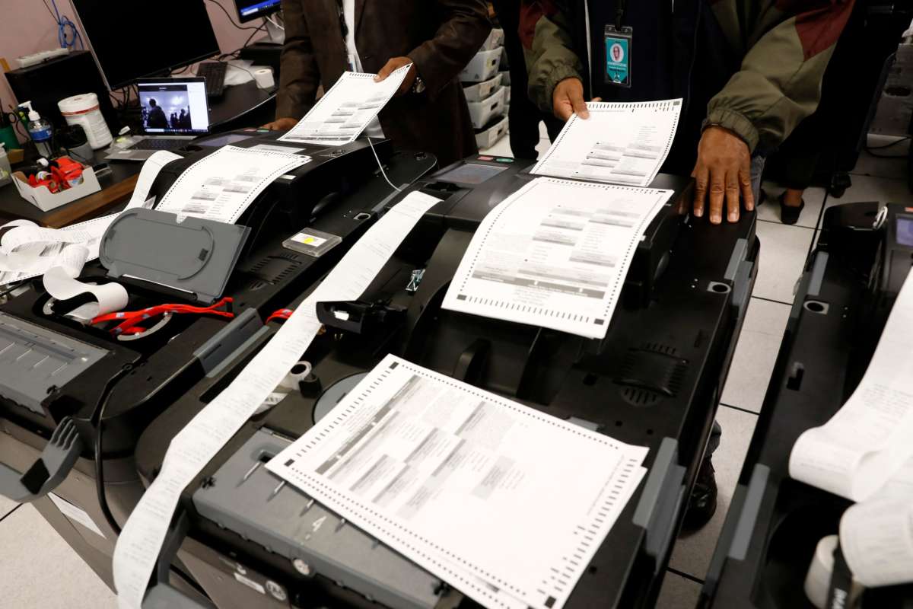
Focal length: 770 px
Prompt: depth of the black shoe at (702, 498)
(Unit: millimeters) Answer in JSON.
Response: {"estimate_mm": 1430}

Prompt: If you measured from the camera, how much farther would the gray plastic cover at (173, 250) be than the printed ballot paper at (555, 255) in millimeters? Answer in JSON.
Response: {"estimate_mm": 191}

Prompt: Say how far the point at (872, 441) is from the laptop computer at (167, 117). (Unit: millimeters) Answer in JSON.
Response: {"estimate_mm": 1952}

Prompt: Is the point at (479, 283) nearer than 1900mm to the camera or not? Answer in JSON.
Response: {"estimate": true}

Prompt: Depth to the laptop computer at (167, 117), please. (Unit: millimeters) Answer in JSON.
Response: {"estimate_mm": 2140}

